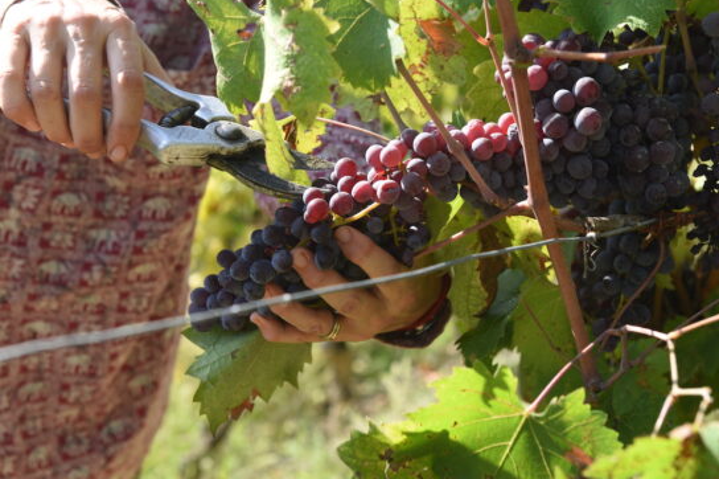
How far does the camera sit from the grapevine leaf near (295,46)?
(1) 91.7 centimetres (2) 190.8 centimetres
(1)
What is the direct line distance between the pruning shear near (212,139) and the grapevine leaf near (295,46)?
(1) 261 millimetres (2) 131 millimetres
(2)
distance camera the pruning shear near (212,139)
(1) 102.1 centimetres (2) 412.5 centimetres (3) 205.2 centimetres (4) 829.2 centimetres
(1)
